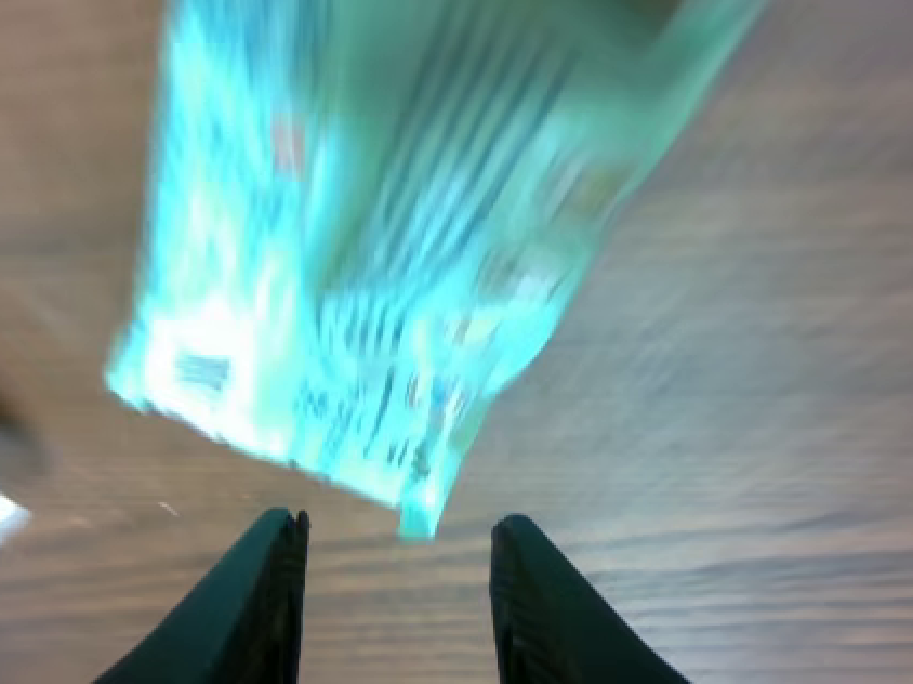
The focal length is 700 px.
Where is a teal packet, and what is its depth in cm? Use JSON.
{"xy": [435, 74], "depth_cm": 9.3}
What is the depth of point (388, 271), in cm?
11.3
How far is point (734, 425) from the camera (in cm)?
14.3
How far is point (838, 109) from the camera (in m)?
0.109
